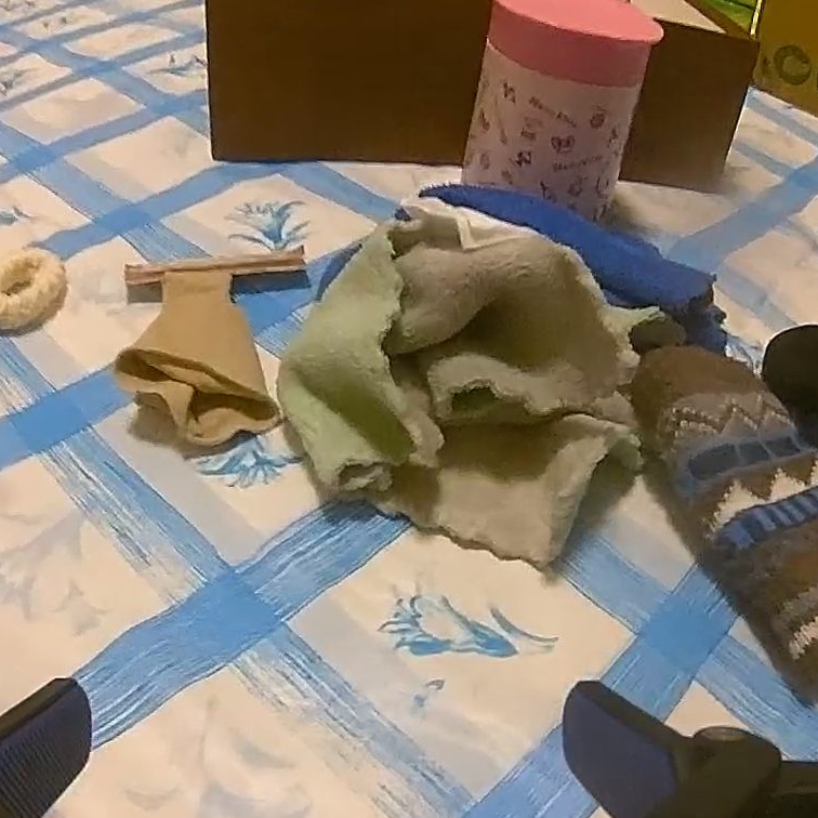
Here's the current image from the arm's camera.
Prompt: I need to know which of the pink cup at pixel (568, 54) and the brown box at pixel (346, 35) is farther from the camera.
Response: The brown box lies farther out.

